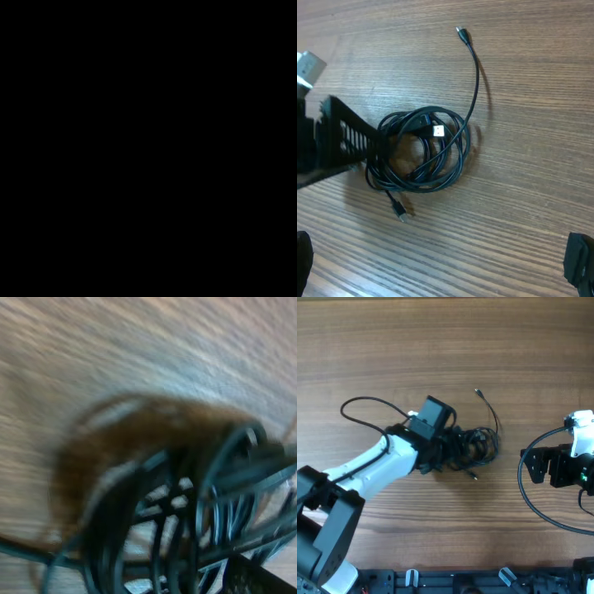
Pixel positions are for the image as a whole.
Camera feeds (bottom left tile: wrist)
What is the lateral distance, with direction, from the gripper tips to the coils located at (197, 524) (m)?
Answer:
0.031 metres to the right
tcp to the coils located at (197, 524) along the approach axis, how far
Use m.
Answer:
0.008 metres
